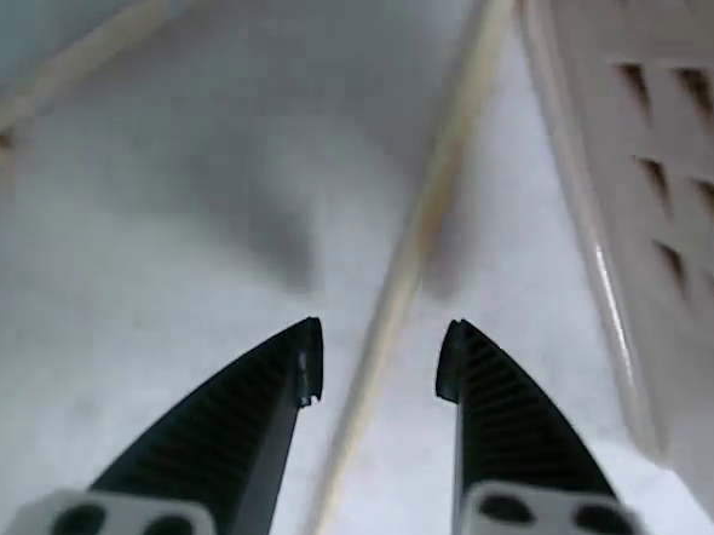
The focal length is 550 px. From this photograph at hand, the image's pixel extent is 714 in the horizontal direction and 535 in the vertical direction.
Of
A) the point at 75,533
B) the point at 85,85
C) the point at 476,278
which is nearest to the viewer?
the point at 75,533

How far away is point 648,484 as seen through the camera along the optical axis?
163 mm

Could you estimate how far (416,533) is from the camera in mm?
166

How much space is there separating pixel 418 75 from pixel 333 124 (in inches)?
0.82

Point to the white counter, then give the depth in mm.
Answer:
(115,295), 133 mm

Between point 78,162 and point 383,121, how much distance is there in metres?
0.069

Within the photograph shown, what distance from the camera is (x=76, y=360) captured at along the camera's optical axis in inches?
5.48

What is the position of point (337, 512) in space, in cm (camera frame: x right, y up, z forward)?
(-0.6, -7.2, 16.2)

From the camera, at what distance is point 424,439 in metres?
0.155

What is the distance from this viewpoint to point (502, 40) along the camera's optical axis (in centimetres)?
11.7

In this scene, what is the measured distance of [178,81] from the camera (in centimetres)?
11.6

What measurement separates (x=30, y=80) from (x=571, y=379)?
148 millimetres

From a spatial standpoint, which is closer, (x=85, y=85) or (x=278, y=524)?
(x=85, y=85)

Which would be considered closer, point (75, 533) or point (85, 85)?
point (75, 533)

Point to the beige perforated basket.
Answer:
(667, 210)

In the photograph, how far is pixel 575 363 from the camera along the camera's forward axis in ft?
0.481

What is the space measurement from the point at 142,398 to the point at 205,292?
0.119 ft

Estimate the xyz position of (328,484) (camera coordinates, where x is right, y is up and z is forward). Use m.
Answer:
(-0.008, -0.062, 0.158)

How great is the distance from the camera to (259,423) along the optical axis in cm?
9.7
